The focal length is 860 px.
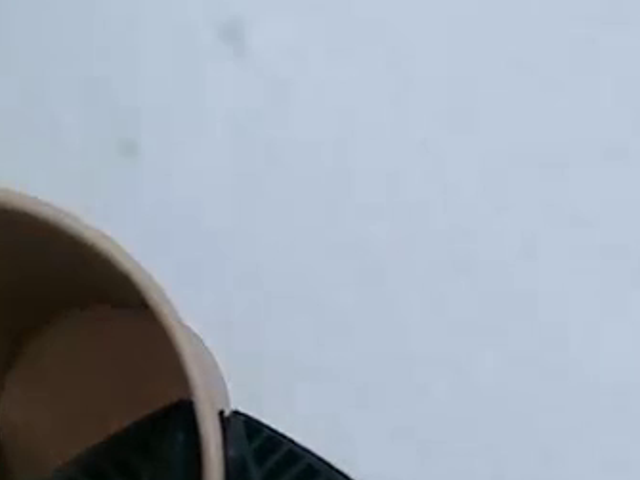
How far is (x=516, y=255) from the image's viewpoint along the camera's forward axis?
0.349 meters

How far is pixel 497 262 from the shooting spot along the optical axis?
348 mm

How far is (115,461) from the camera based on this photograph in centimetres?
11.6

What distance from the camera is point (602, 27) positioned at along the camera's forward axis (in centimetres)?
37.9

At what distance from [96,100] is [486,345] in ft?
0.622

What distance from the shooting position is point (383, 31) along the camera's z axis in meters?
0.376

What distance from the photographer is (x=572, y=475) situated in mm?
325

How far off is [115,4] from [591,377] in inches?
9.84

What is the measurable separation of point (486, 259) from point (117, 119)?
163 millimetres

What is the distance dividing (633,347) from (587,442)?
0.042 meters

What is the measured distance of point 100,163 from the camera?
14.01 inches

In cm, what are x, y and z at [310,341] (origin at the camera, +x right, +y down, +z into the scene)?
(-0.4, 4.0, 33.7)

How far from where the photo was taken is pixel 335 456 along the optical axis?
1.063ft

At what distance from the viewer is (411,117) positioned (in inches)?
14.37

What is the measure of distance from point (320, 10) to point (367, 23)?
0.021 m

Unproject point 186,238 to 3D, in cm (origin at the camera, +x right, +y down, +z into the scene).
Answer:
(-5.4, -0.1, 34.8)

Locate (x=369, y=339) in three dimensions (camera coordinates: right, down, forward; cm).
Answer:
(1.9, 3.9, 33.8)

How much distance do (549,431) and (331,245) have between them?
109 mm
